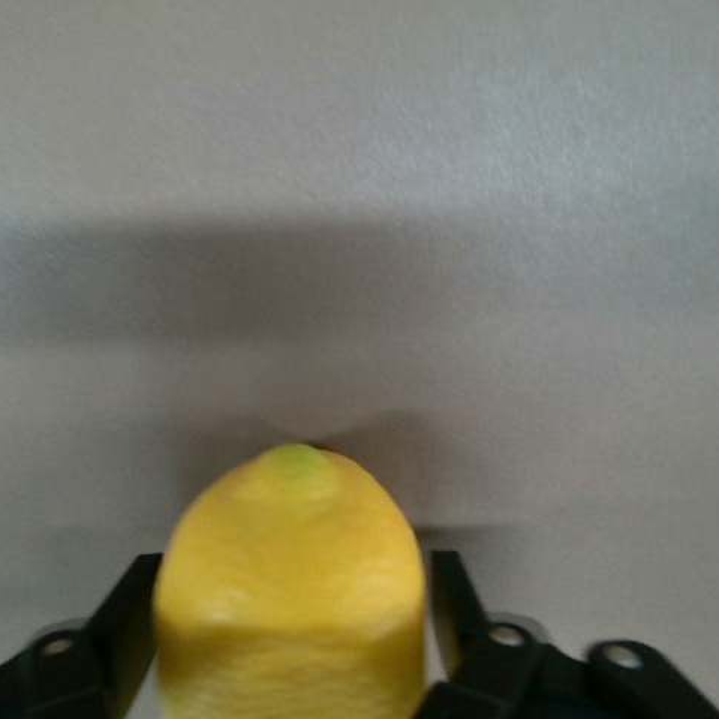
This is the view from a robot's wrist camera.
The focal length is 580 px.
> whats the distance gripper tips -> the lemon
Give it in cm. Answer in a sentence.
Right now, the lemon is 5.1 centimeters from the gripper tips.
